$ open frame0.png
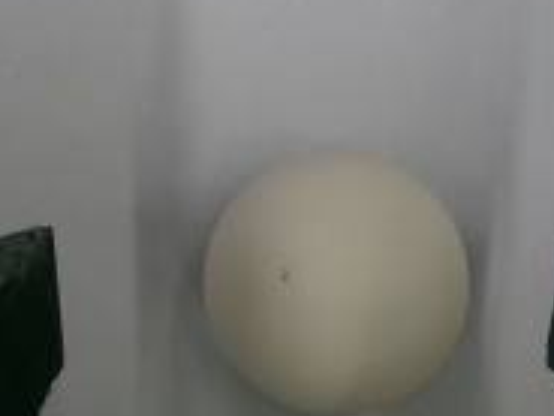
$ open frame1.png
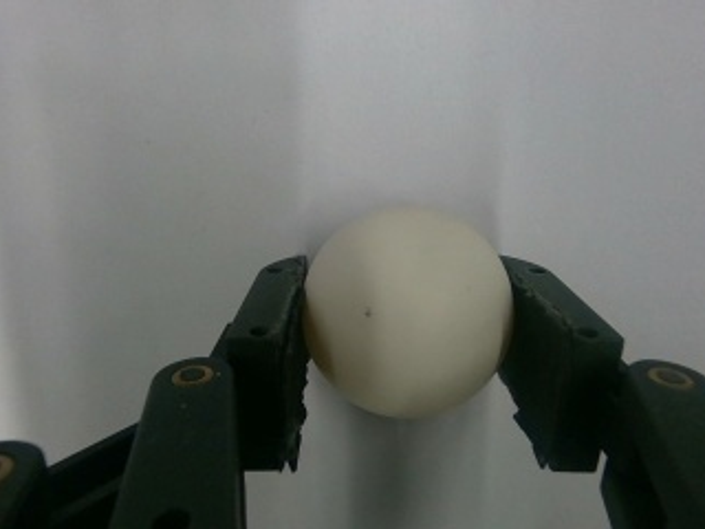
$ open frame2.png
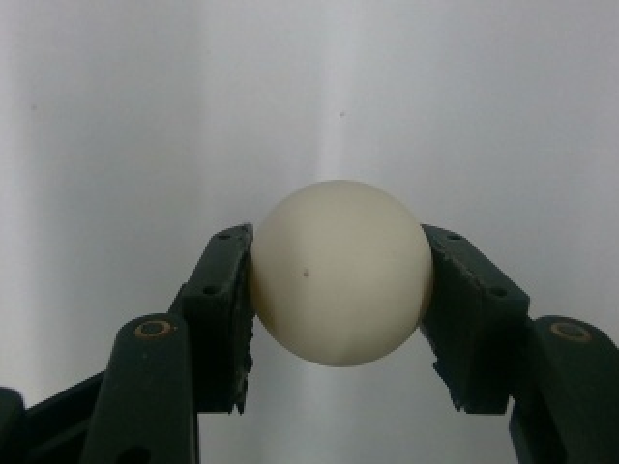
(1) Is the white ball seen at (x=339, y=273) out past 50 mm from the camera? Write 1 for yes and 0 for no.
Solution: 1
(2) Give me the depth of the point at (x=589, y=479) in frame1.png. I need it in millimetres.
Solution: around 127 mm
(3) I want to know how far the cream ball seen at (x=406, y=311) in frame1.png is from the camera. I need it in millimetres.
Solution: around 70 mm
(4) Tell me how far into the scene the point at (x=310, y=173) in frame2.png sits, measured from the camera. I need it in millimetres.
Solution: around 177 mm
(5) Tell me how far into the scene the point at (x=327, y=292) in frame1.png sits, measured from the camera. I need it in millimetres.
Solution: around 77 mm
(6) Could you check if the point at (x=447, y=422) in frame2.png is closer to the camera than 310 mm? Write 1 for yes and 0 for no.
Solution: 1
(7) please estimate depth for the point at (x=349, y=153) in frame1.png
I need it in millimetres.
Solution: around 109 mm
